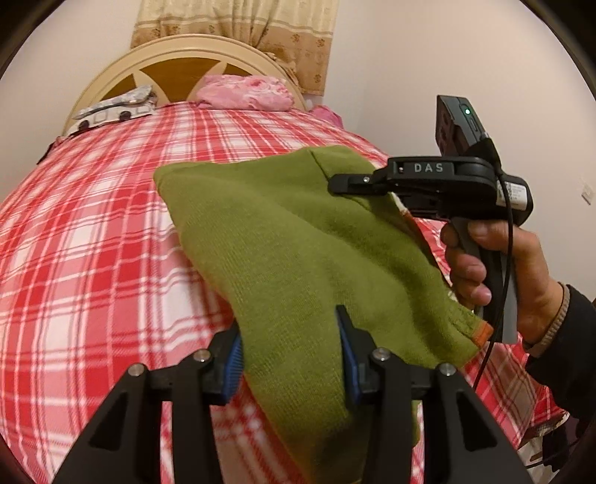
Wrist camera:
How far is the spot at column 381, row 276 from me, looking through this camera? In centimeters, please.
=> About 14.8cm
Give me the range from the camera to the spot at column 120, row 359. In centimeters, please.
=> About 14.8cm
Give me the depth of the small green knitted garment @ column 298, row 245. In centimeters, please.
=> About 12.5cm
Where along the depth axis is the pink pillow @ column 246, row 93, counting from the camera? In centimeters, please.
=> About 100.9cm
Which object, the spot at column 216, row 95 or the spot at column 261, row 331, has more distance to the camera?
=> The spot at column 216, row 95
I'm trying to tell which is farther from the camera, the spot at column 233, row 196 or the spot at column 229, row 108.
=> The spot at column 229, row 108
